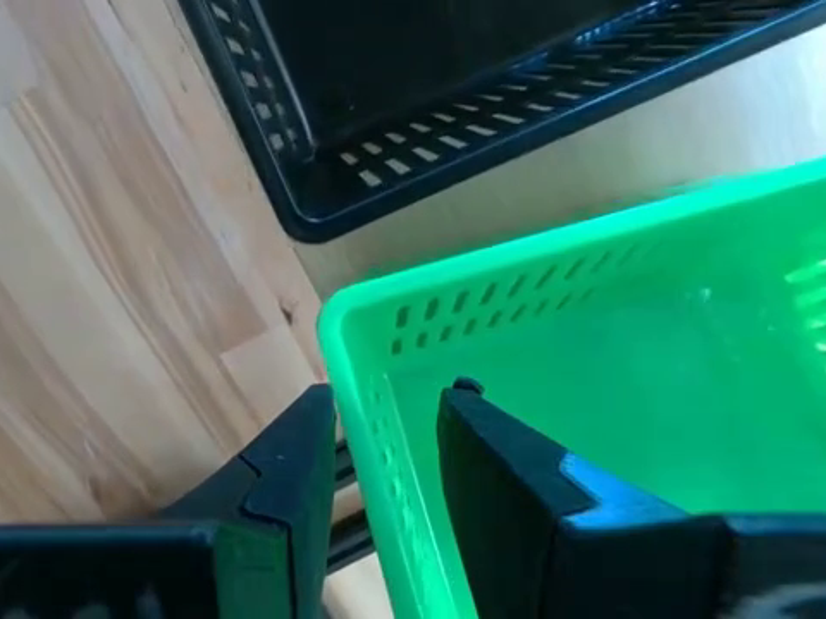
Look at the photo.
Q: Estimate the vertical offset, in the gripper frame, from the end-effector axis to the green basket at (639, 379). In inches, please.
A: 0.8 down
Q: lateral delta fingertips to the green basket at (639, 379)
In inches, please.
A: 3.1 right
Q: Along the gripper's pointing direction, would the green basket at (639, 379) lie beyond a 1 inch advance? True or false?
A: true
